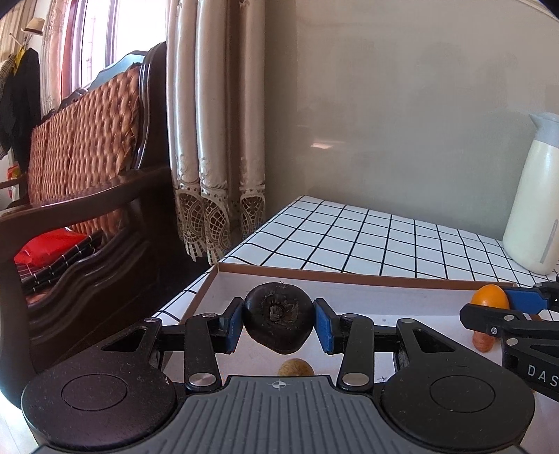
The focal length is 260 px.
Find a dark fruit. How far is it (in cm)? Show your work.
Location: (278, 313)
Opposite edges: (245, 298), (310, 331)
Apparent span = √((310 − 245)² + (331 − 298)²) = 73 px
Actual span ≈ 4.0 cm
Distance from the camera = focal length × actual span / apparent span = 260 × 4.0 / 73 = 14.2 cm
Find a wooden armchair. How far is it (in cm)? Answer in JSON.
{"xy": [131, 267], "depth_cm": 53.7}
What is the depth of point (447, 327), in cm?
21.3
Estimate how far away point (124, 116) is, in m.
0.52
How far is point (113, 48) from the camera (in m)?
0.79
